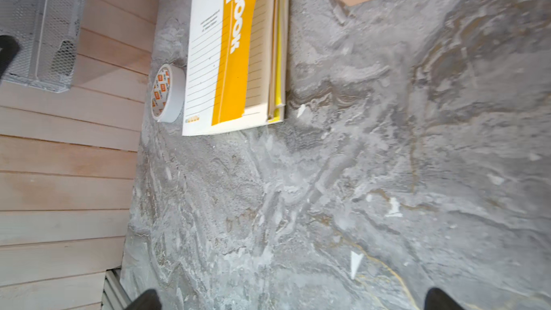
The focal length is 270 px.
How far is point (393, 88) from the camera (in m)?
0.200
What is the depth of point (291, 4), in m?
0.290
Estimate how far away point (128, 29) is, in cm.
62.2
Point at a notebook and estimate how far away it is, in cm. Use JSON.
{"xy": [238, 25], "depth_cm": 29.0}
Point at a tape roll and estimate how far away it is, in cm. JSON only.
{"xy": [168, 91], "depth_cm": 47.3}
